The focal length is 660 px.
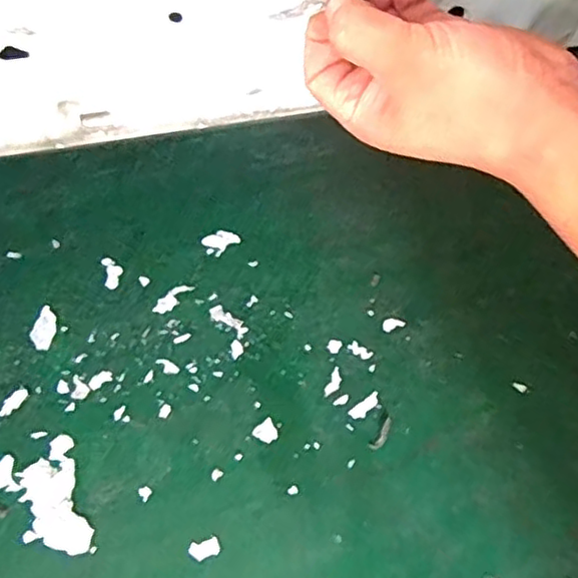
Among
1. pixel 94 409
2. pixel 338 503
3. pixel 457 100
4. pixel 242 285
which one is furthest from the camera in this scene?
pixel 242 285

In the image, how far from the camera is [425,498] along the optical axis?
619mm

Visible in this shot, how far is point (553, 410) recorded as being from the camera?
2.169 feet

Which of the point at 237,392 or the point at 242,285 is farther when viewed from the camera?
the point at 242,285

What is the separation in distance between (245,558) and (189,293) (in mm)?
308

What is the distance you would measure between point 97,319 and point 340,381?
0.949 feet

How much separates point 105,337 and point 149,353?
5.8 cm

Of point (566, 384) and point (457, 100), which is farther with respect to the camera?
point (566, 384)

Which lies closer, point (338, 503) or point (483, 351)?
point (338, 503)

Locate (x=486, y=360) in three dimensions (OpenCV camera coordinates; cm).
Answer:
(20.9, 7.5, 70.1)

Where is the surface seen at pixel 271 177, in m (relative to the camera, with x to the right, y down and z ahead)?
(-0.022, -0.146, 0.867)

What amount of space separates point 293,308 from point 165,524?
268 millimetres

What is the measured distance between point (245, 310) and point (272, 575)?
0.289 meters

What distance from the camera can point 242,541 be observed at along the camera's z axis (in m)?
0.606

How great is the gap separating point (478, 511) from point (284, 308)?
29.5 cm

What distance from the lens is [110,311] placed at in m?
0.774

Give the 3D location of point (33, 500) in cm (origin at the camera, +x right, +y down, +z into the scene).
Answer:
(-24.3, 20.1, 64.2)

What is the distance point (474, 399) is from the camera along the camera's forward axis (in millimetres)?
677

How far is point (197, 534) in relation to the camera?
24.19 inches

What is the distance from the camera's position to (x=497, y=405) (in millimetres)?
671

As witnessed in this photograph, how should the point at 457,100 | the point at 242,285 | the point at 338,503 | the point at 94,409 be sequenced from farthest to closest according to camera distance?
the point at 242,285 > the point at 94,409 > the point at 338,503 > the point at 457,100

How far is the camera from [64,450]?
26.51 inches

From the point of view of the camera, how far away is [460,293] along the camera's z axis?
0.741 meters
